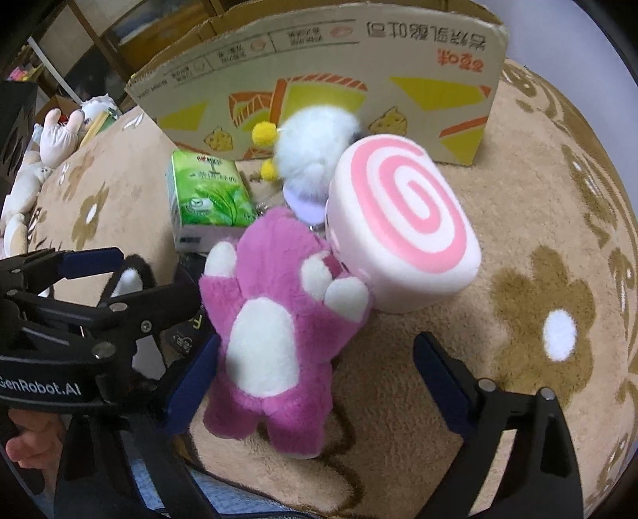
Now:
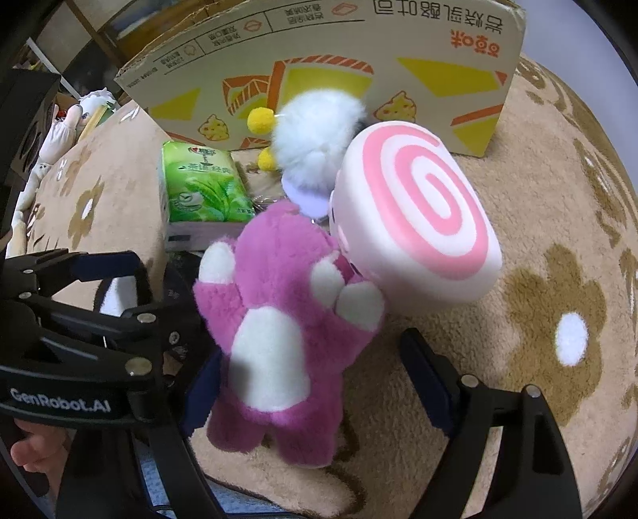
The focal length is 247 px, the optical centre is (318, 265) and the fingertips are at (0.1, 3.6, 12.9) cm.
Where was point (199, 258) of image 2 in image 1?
[205, 257]
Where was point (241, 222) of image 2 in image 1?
[246, 226]
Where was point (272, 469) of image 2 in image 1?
[273, 463]
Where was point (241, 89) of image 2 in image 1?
[246, 104]
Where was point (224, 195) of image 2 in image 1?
[231, 202]
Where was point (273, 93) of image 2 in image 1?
[276, 108]
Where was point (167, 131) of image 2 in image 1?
[174, 140]
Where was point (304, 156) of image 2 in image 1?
[303, 167]
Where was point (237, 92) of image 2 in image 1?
[242, 106]
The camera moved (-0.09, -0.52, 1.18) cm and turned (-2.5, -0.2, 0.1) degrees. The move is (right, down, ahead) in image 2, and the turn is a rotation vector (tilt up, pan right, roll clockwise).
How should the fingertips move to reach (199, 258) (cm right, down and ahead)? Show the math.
Match in image 1: (205, 257)
Lens distortion: too large to triangulate
Depth by eye ≈ 11.9 cm
Right of the camera ≈ -6.2 cm
Down from the camera ≈ -0.4 cm
Offset = (right, down, depth) - fingertips = (-6.2, -0.4, 11.9) - (0.1, 3.6, 12.9) = (-6.3, -4.0, -1.0) cm
Between the fingers? no
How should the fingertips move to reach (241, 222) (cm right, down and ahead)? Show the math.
Match in image 1: (246, 226)
Lens distortion: small
Corrected for the turn = (246, 226) rotated by (2.5, 0.2, -0.1) degrees = (246, 215)
Shift in y = 215 - 222 = -7 px, too small to triangulate
Depth by eye ≈ 12.4 cm
Right of the camera = (x - centre x) × depth / focal length = (241 - 318) × 12.4 / 247 = -3.9 cm
Down from the camera = (y - centre y) × depth / focal length = (222 - 265) × 12.4 / 247 = -2.2 cm
Offset = (right, down, depth) - fingertips = (-3.9, -2.2, 12.4) - (0.1, 3.6, 12.9) = (-4.0, -5.8, -0.5) cm
Between the fingers? no
